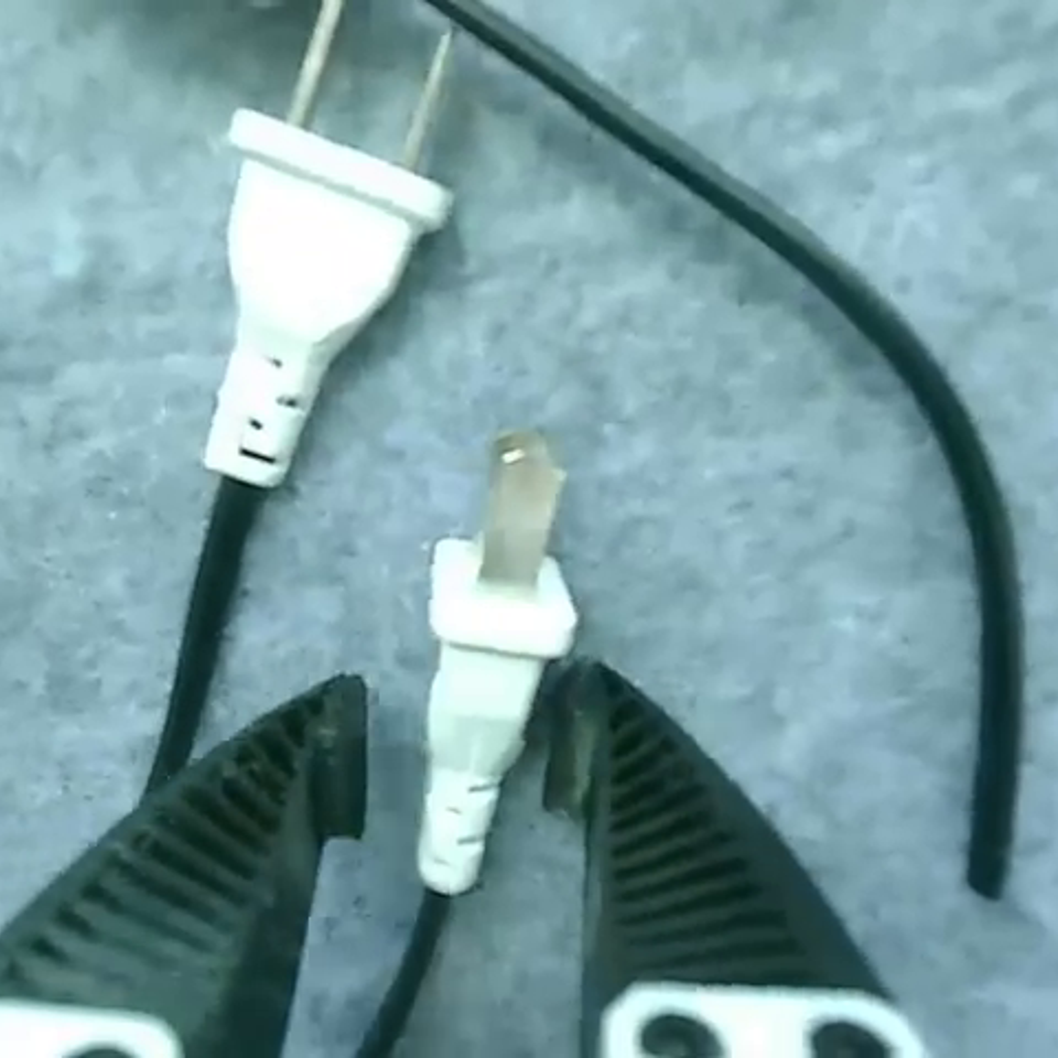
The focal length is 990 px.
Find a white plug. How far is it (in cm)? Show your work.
Location: (329, 221)
Opposite edges: (230, 238), (411, 252)
Span in the image = sqrt((411 - 230)**2 + (252 - 238)**2) = 182 px
Actual span ~ 2.3 cm
Depth = focal length * actual span / span in the image = 990 * 2.3 / 182 = 12.5 cm
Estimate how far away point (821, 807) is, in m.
0.142
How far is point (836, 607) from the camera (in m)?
0.135
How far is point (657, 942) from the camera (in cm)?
8.5
